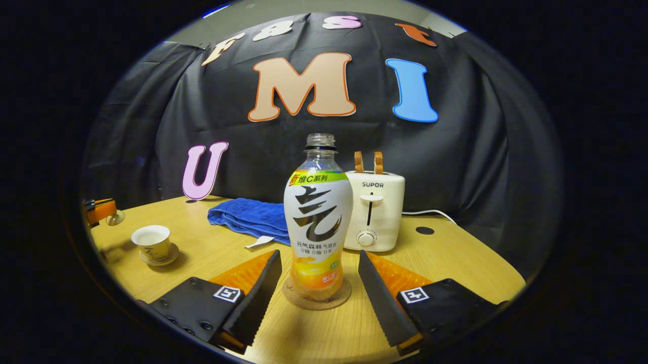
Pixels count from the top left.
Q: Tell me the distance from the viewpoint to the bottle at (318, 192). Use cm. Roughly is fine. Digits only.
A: 12
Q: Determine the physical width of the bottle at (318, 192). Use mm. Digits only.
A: 56
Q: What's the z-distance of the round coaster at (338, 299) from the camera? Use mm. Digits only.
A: 160
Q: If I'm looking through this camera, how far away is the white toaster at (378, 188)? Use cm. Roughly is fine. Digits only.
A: 26
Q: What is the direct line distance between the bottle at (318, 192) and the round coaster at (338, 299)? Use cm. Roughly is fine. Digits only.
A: 16
